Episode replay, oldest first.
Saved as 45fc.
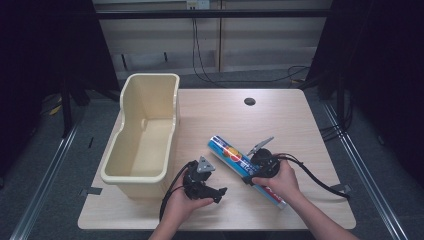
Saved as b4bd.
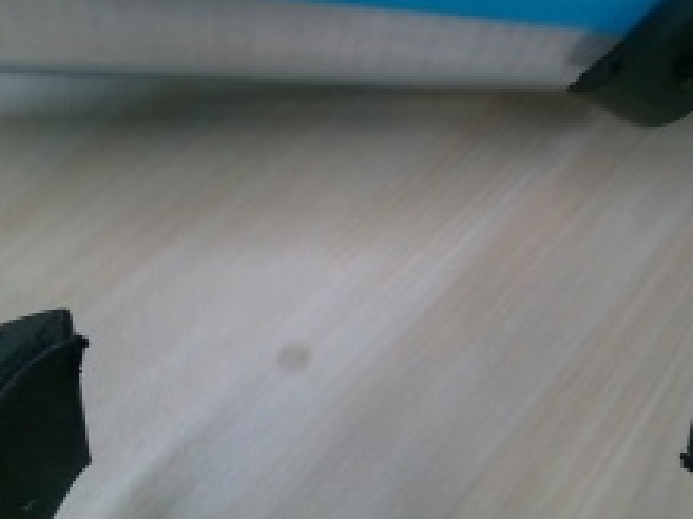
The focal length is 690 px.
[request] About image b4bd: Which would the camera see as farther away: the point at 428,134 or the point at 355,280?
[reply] the point at 428,134
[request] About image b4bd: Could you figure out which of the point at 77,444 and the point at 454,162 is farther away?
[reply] the point at 454,162
